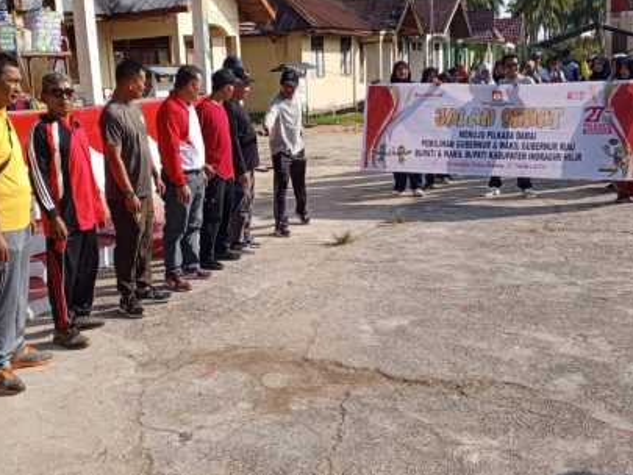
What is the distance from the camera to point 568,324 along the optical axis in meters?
4.98

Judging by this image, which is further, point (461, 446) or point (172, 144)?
point (172, 144)

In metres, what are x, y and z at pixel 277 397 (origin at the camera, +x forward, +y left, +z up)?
(3.89, 0.21, -0.86)

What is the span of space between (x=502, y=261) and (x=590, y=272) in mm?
723

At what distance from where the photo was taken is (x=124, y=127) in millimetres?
4938

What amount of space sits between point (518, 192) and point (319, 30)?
16.6 meters

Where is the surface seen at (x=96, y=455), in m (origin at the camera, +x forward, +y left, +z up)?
(3.29, 1.03, -1.02)

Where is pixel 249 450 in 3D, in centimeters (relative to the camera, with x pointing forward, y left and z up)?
(334, 31, -99)

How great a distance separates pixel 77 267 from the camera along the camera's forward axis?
4.71 m

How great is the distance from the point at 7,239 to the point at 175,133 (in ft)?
6.83

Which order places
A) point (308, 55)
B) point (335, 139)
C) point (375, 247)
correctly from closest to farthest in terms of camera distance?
point (375, 247), point (335, 139), point (308, 55)

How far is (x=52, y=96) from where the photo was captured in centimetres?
426

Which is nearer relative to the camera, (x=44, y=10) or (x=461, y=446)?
(x=461, y=446)

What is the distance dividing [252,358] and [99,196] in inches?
60.5

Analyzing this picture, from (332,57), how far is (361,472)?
85.9 feet

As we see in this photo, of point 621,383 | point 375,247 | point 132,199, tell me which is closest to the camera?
point 621,383

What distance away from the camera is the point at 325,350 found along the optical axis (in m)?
4.56

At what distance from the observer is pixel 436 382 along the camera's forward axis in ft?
13.4

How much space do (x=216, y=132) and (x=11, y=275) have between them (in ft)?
8.84

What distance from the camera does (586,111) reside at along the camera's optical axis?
907 cm

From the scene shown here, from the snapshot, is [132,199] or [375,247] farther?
[375,247]

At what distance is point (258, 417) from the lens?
3654mm

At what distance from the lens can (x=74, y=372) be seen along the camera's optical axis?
425 cm
